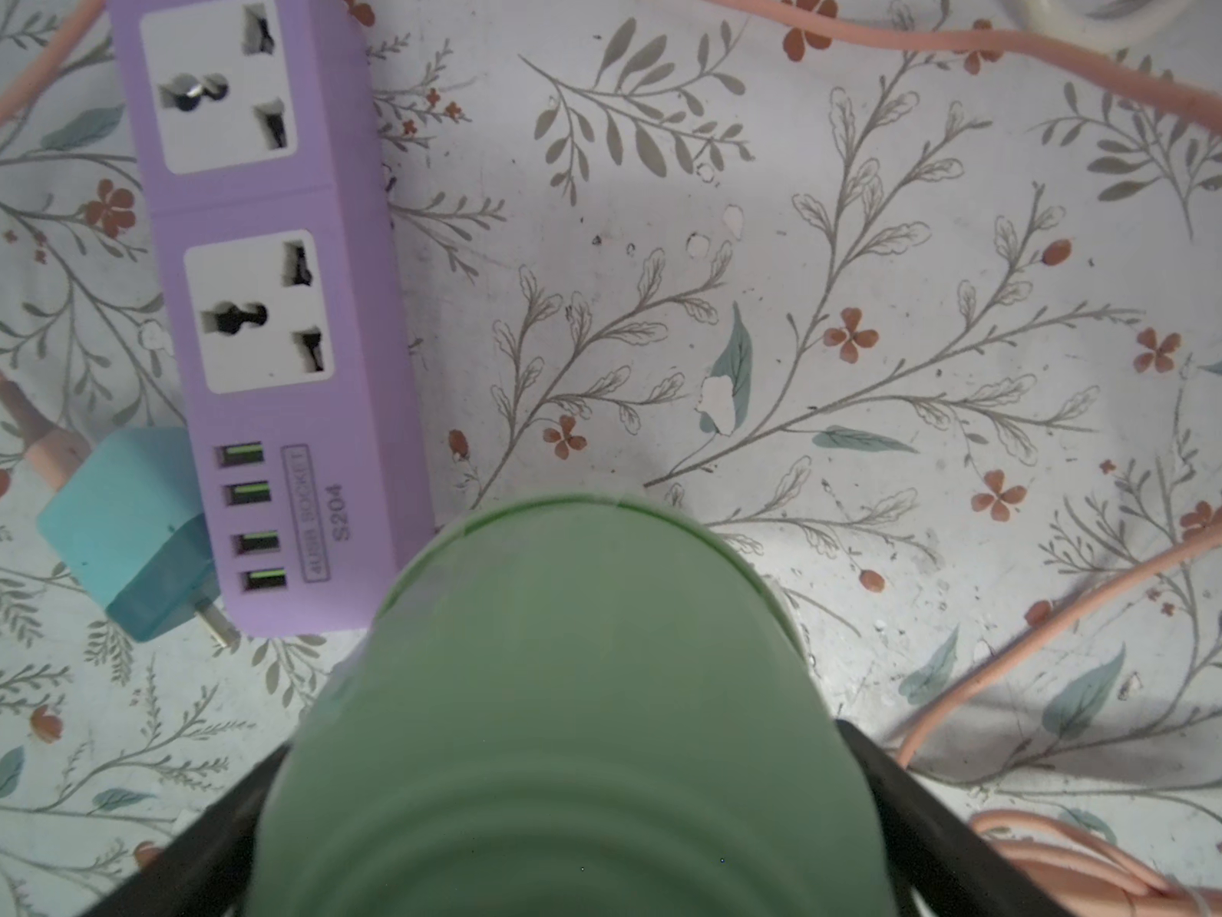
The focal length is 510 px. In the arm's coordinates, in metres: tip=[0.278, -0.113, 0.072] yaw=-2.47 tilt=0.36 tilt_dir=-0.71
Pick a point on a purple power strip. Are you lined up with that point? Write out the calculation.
Purple power strip: at (243, 74)
Spot straight below the gripper: (603, 606)
Offset right in the image ≈ -0.081 m
Offset up in the image ≈ 0.130 m
Image right, in the arm's axes = (cos(yaw), sin(yaw)) = (cos(-2.47), sin(-2.47)) = (-0.783, -0.622)
Image up, in the arm's axes = (-sin(yaw), cos(yaw)) = (0.622, -0.783)
Move = offset right * image right + offset up * image up = -0.081 * (-0.783, -0.622) + 0.130 * (0.622, -0.783) = (0.144, -0.051) m
Target = tip + move = (0.278, -0.113) + (0.144, -0.051) = (0.422, -0.164) m
Length of the move = sqrt(0.144^2 + (-0.051)^2) = 0.153 m
Lined up (within 0.02 m)? 0.153 >= 0.02, so no
